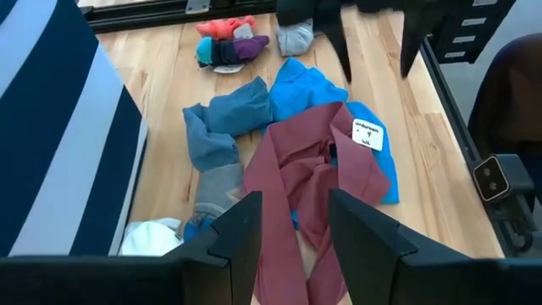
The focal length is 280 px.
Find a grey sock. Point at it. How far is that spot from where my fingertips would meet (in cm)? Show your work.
Where the fingertips would meet: pixel (298, 203), depth ≈ 11.0 cm
Grey sock: pixel (294, 38), depth ≈ 50.0 cm
Ahead = object depth − fingertip depth = 50.0 − 11.0 = 39.0 cm
Right of the fingertips ≈ 2.8 cm
Down from the fingertips ≈ -23.2 cm
Straight-line distance = √(ahead² + right² + down²) = √(39.0² + 2.8² + (-23.2)²) = 45.5 cm
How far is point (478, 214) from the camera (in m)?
0.330
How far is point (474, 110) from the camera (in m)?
0.703
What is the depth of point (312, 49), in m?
0.518
